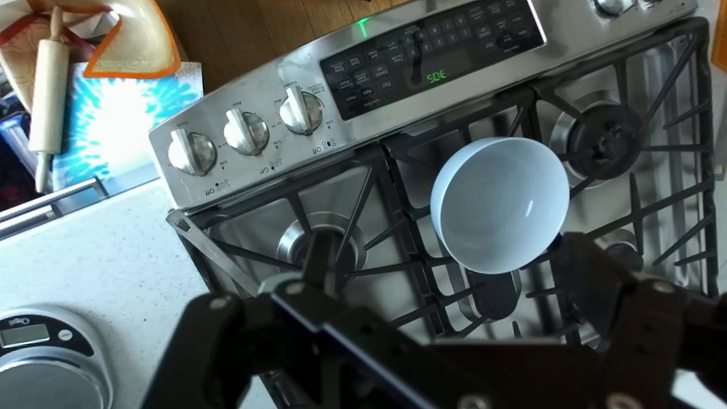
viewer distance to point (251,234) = 22.7 inches.
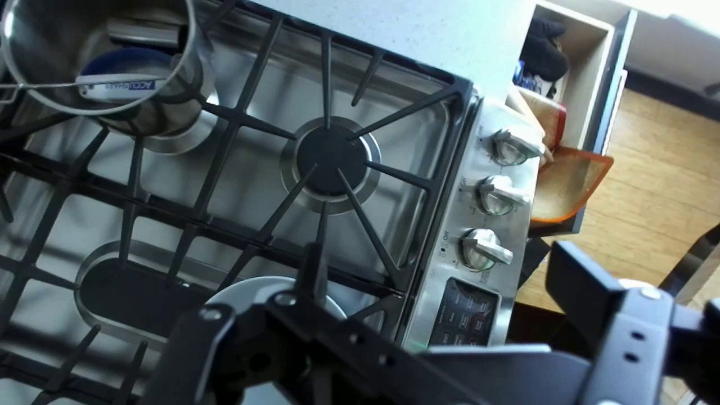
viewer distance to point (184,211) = 19.3 inches.
